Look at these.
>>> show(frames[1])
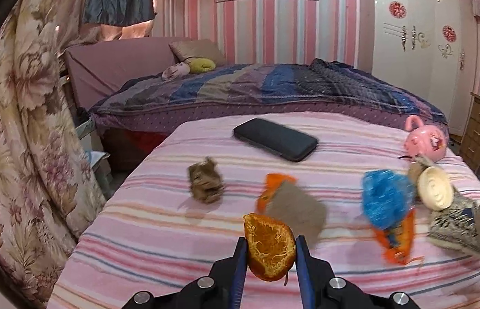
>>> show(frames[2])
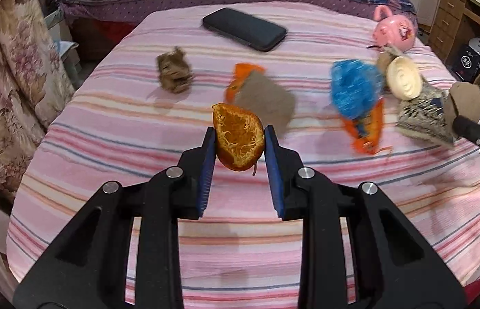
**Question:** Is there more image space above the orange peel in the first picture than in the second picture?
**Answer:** Yes.

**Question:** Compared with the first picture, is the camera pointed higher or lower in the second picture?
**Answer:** Lower.

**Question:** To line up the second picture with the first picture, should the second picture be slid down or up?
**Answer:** Down.

